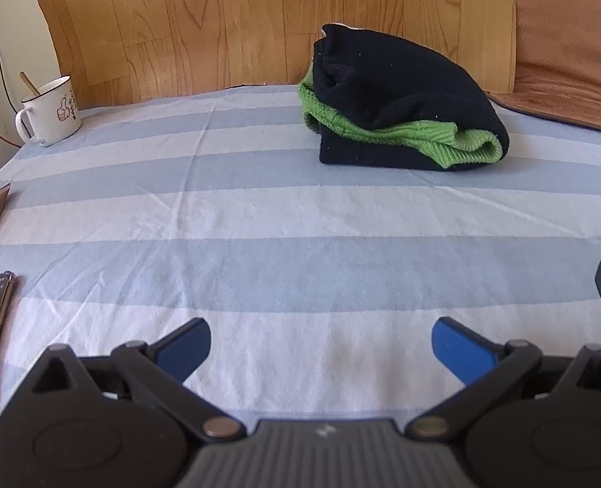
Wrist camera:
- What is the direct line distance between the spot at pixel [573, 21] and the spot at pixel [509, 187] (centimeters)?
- Around 42.7 cm.
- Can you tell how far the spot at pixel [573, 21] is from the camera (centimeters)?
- Around 36.7 cm.
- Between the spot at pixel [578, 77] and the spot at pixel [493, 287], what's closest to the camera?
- The spot at pixel [493, 287].
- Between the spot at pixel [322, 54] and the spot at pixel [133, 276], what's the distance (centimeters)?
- Around 28.6 cm.
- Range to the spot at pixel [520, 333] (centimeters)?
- Around 18.1 cm.
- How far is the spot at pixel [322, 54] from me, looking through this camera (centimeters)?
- Around 33.9 cm.
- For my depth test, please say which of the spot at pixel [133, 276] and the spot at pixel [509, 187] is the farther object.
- The spot at pixel [509, 187].
